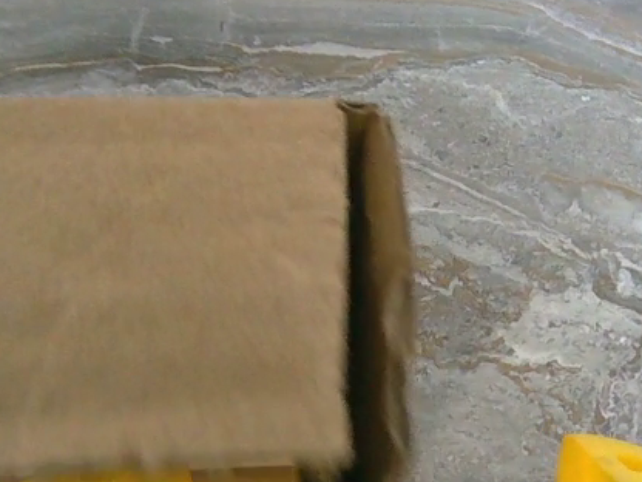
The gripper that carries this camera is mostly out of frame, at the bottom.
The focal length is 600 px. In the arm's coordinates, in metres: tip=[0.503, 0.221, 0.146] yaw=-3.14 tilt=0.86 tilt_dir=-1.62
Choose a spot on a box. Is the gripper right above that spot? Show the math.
Box: pixel (130, 281)
Where the gripper would land: (374, 468)
Gap right in the picture ≈ -0.026 m
Gap up in the picture ≈ 0.015 m
Picture right, in the arm's axes = (cos(yaw), sin(yaw)) = (cos(-3.14), sin(-3.14)) = (-1.000, -0.002)
Picture up, in the arm's axes = (-sin(yaw), cos(yaw)) = (0.002, -1.000)
Move = gap right · picture right + gap up · picture up = -0.026 · (-1.000, -0.002) + 0.015 · (0.002, -1.000) = (0.026, -0.015) m
New position = tip + move = (0.503, 0.221) + (0.026, -0.015) = (0.529, 0.206) m
Distance to move = √(0.026² + (-0.015)²) = 0.030 m
Lined up (within 0.02 m)? 0.030 ≥ 0.02, so no
